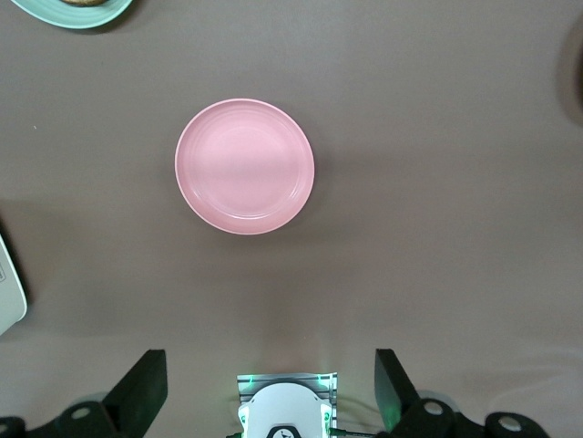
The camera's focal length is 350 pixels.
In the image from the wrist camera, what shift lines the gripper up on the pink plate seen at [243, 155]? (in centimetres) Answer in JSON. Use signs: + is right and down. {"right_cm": -6.5, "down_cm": -12.9}
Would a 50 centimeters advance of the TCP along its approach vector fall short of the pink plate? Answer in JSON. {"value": false}
